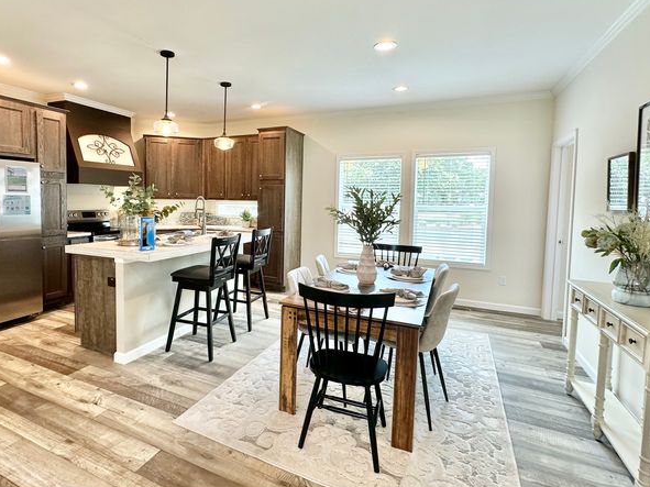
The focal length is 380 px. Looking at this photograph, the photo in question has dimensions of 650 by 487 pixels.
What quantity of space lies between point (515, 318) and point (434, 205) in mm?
1765

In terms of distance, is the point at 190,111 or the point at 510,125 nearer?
the point at 510,125

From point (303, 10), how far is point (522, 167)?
3.52 m

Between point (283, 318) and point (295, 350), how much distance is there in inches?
9.1

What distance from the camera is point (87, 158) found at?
5.07m

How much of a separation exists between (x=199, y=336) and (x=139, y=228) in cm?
127

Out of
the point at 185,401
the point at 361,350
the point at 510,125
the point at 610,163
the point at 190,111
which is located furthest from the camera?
the point at 190,111

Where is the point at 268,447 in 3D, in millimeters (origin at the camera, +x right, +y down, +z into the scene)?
(-327, 1173, 2138)

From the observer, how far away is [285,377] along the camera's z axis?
2478 millimetres

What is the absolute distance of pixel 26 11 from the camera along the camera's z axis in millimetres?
2685

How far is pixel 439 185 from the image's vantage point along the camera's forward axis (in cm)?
530

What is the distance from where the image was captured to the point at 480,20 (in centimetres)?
290

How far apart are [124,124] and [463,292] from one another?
19.0 ft

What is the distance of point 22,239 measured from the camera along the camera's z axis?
150 inches

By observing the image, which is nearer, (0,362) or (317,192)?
(0,362)

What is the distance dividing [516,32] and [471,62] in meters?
0.64

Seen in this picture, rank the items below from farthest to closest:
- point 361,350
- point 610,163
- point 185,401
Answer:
point 361,350 → point 610,163 → point 185,401

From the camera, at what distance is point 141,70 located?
3987 mm

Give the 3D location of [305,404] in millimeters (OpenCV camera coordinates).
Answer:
(-146, 1126, 2631)

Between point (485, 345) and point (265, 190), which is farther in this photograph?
point (265, 190)

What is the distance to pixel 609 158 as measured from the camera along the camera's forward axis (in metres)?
3.07

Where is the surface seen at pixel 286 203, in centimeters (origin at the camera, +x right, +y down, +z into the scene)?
(-59, -59, 560)

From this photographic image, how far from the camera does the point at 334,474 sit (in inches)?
77.4
